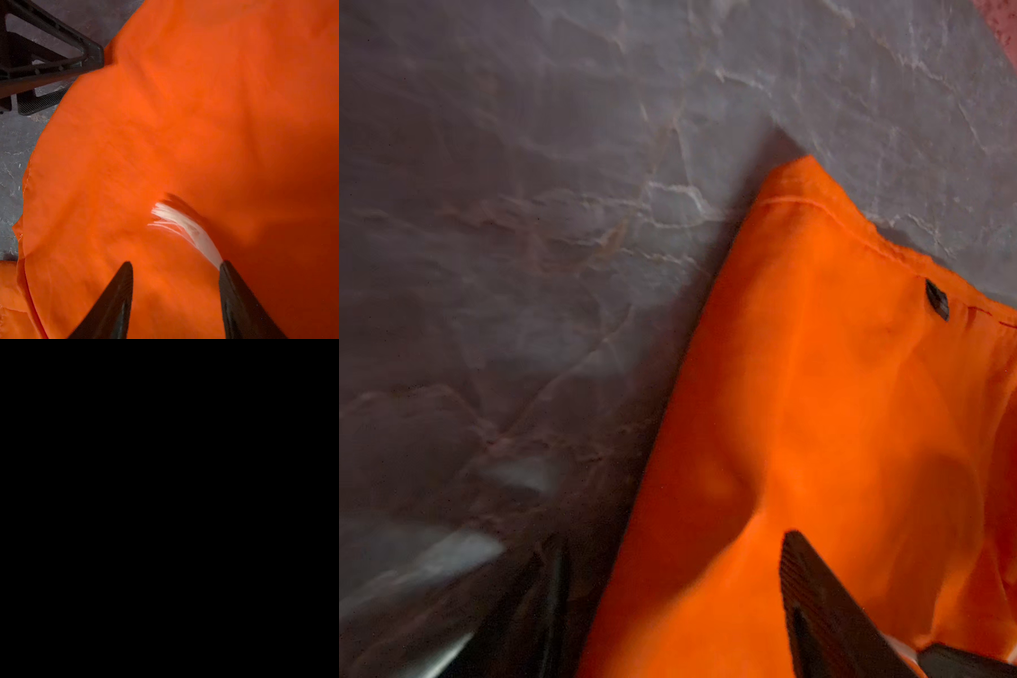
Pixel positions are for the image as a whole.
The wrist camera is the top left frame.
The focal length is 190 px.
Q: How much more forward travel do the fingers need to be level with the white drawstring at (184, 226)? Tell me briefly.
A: 3.4cm.
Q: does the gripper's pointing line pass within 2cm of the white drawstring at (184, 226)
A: yep
